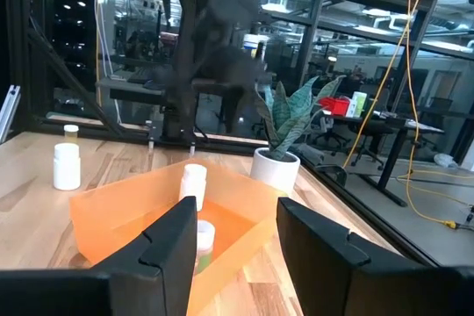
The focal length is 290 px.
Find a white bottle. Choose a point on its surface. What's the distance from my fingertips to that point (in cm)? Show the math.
Where the fingertips would meet: at (240, 206), depth ≈ 10.9 cm
White bottle: at (67, 150), depth ≈ 44.6 cm
Ahead = object depth − fingertip depth = 44.6 − 10.9 = 33.7 cm
Right of the fingertips ≈ -24.0 cm
Down from the fingertips ≈ -3.1 cm
Distance = √(ahead² + right² + down²) = √(33.7² + (-24.0)² + (-3.1)²) = 41.5 cm
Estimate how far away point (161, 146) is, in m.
0.740
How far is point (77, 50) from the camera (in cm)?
294.0
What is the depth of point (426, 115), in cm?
367.3
